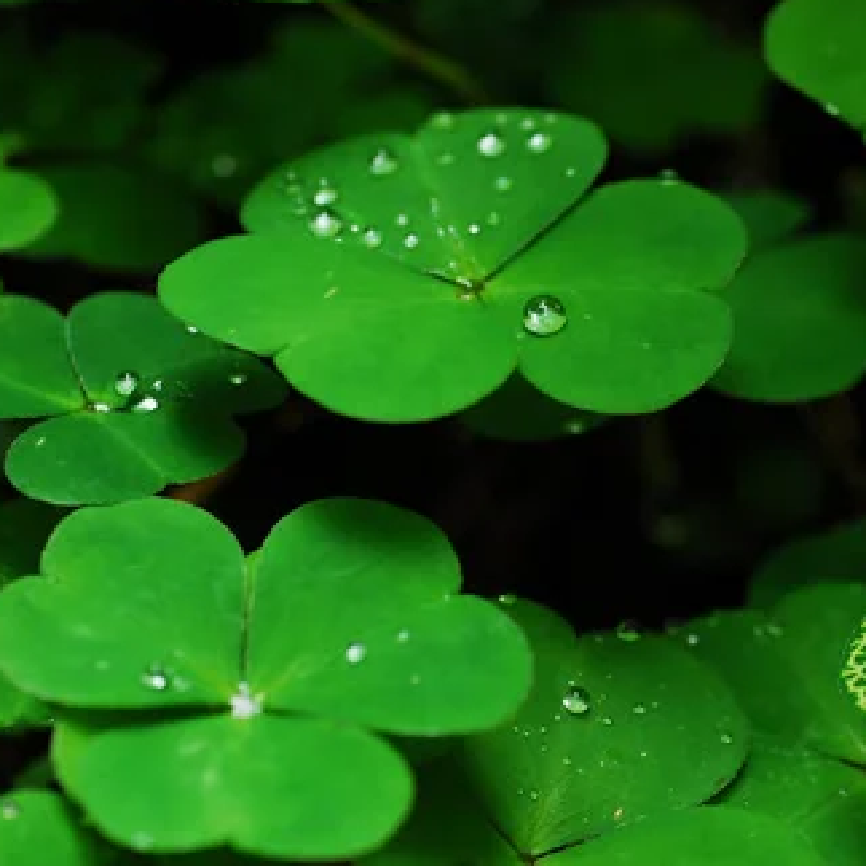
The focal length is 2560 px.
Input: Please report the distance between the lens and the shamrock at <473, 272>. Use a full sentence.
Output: Looking through the camera, the shamrock at <473, 272> is about 6.9 in away.
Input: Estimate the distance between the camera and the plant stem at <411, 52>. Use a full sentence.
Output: The range from the camera to the plant stem at <411, 52> is 8.6 in.
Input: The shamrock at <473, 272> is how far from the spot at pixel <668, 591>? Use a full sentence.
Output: The spot at pixel <668, 591> and the shamrock at <473, 272> sit about 2.2 in from each other.
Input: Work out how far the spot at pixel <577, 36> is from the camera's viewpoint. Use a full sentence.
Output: From where the picture was taken, the spot at pixel <577, 36> is about 9.9 in away.
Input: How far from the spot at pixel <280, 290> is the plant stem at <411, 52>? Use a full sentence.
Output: As the crow flies, the plant stem at <411, 52> to the spot at pixel <280, 290> is 2.0 in.
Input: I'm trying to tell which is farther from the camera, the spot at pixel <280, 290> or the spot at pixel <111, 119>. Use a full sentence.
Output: Ranking the spot at pixel <280, 290> and the spot at pixel <111, 119> by depth, the farther comes out as the spot at pixel <111, 119>.
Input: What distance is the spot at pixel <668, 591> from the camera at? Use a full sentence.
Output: The depth of the spot at pixel <668, 591> is 8.8 in.
